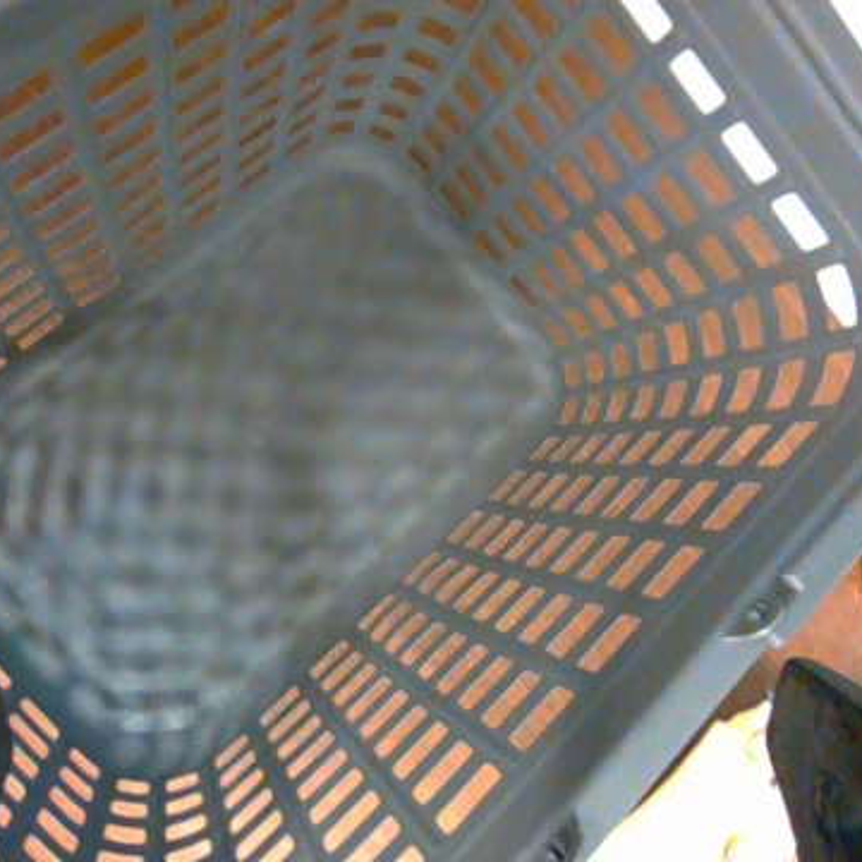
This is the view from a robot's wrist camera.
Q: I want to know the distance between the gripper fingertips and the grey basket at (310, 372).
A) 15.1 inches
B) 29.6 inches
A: A)
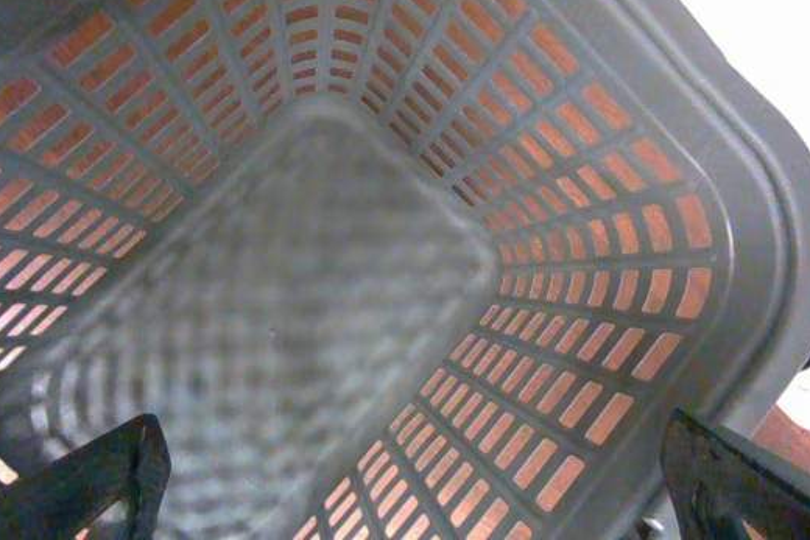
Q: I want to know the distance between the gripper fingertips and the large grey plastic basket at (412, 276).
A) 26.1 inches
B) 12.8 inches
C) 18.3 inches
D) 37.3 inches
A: B)
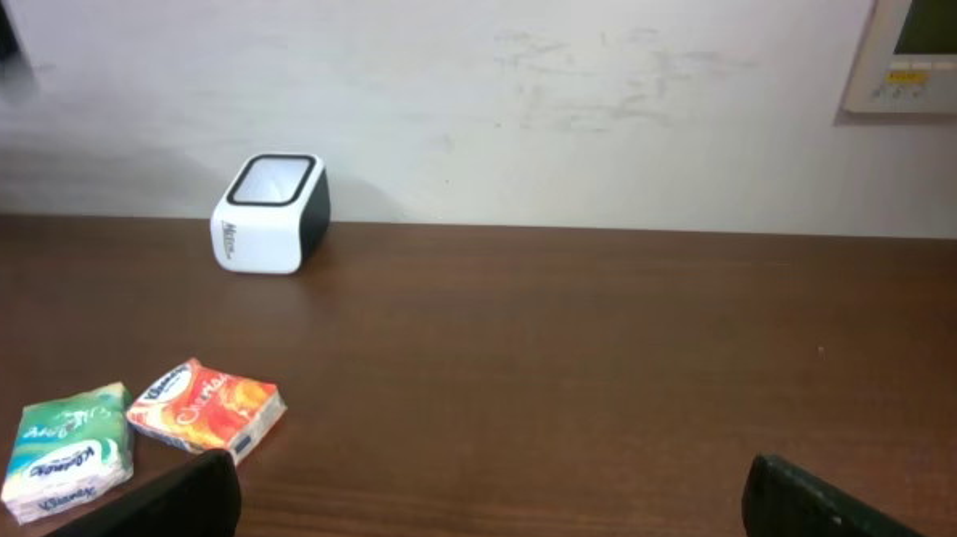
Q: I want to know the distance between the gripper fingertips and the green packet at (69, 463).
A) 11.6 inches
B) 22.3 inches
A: A)
